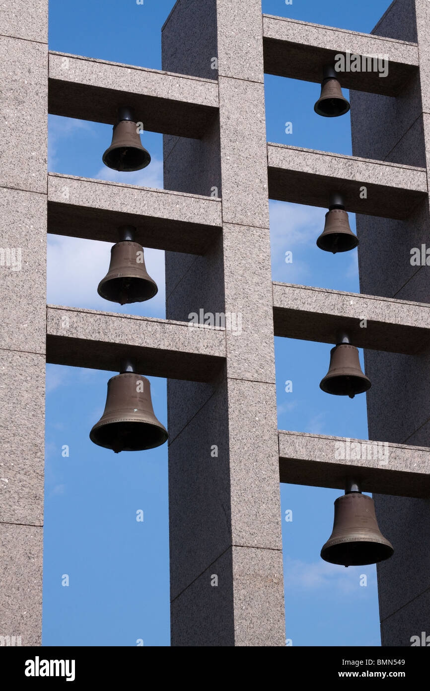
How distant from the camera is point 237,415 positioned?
53.3 feet

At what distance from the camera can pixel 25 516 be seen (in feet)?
49.1

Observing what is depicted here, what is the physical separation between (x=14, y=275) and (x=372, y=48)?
6.28 metres

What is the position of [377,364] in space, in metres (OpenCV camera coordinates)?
(2.17, 0.25, 19.88)

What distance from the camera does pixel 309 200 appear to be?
19.2 m

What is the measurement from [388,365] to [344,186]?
244 centimetres

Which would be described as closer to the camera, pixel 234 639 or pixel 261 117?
pixel 234 639

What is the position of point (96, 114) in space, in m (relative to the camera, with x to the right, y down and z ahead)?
(-1.46, -2.85, 18.42)

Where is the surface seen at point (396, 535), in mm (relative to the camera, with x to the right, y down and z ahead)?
(2265, 2364, 18562)

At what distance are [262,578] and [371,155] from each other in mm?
7621

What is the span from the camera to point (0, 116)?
55.9 feet

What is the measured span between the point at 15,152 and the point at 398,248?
5526 mm

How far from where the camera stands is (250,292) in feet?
55.8

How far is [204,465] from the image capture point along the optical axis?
16.7 meters

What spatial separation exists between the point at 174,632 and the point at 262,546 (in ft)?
6.42

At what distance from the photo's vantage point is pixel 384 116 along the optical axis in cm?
2052

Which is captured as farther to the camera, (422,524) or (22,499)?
(422,524)

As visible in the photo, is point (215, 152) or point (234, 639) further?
point (215, 152)

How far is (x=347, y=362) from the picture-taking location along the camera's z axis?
17.8 metres

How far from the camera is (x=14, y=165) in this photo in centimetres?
1683

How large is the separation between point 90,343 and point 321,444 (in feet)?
9.22
